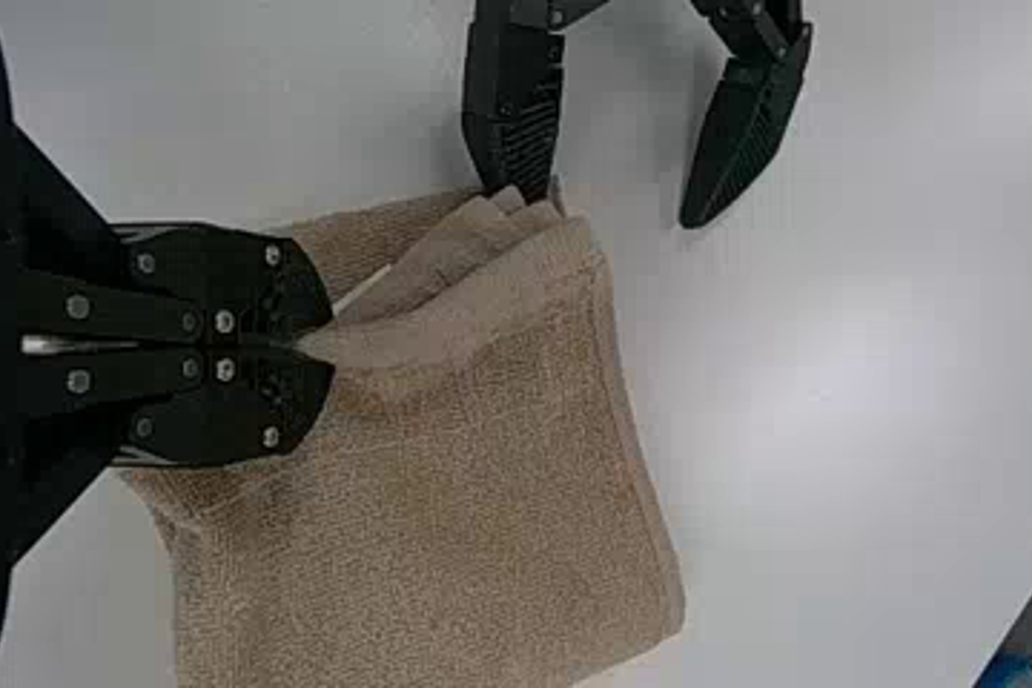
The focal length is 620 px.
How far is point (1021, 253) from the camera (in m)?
0.382
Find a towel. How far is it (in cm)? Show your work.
Location: (437, 551)
Edge pixels: (155, 519), (630, 408)
Span in the image = √((630 - 155)² + (519 - 408)²) = 488 px
Actual span ≈ 17.4 cm
Distance from the camera = focal length × actual span / span in the image = 620 × 17.4 / 488 = 22.1 cm
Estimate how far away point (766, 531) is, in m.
0.319
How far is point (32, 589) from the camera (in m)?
0.209
